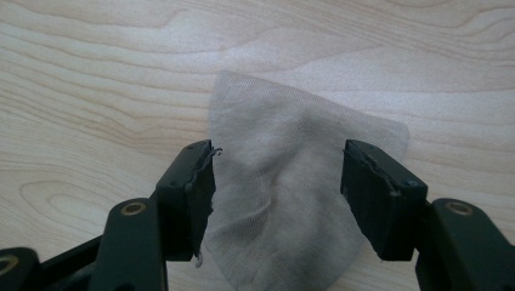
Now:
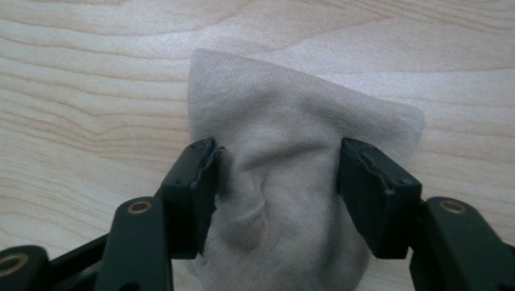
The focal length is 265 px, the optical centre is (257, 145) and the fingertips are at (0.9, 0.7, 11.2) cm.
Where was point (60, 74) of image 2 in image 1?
[109, 83]
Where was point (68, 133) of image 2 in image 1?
[113, 132]
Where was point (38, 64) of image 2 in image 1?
[91, 74]
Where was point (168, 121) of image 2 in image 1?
[195, 125]
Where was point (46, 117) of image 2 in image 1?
[96, 117]
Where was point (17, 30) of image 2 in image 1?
[77, 46]
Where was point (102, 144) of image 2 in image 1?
[140, 142]
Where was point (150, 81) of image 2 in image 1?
[182, 91]
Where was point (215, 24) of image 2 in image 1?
[237, 46]
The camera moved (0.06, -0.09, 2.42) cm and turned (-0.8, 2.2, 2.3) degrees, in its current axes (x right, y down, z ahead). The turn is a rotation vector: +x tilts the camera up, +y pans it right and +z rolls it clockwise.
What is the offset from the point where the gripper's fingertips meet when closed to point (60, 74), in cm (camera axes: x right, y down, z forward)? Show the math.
In image 1: (109, 83)
Lens distortion: small
Without the rotation = (109, 83) rotated by (0.8, -2.2, -2.3) degrees = (92, 84)
Parallax in x = 92 − 60 = 32 px
Pixels from centre = 92 − 257 = -165 px
Depth = (focal length × move right − pixels from centre × move ahead) ÷ parallax = (265 × 0.06 − (-165) × 2.42) ÷ 32 = (15.9 − (-399.3)) ÷ 32 = 415.2 ÷ 32 = 13.0 cm
Right of the camera = (x − centre x) × depth ÷ focal length = (60 − 257) × 13.0 ÷ 265 = -9.7 cm
Down from the camera = (y − centre y) × depth ÷ focal length = (74 − 145) × 13.0 ÷ 265 = -3.5 cm
From the fingertips = (right, down, depth) − fingertips = (-9.7, -3.5, 13.0) − (0.9, 0.7, 11.2) = (-10.6, -4.2, 1.8) cm
If I closed now, would that point be between the fingertips? no
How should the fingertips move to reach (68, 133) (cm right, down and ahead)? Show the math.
In image 1: (113, 132)
Lens distortion: small
Without the rotation = (113, 132) rotated by (0.8, -2.2, -2.3) degrees = (99, 134)
Parallax in x = 99 − 68 = 31 px
Pixels from centre = 99 − 257 = -158 px
Depth = (focal length × move right − pixels from centre × move ahead) ÷ parallax = (265 × 0.06 − (-158) × 2.42) ÷ 31 = (15.9 − (-382.36)) ÷ 31 = 398.26 ÷ 31 = 12.8 cm
Right of the camera = (x − centre x) × depth ÷ focal length = (68 − 257) × 12.8 ÷ 265 = -9.1 cm
Down from the camera = (y − centre y) × depth ÷ focal length = (133 − 145) × 12.8 ÷ 265 = -0.6 cm
From the fingertips = (right, down, depth) − fingertips = (-9.1, -0.6, 12.8) − (0.9, 0.7, 11.2) = (-10.0, -1.3, 1.6) cm
If I closed now, would that point be between the fingertips? no
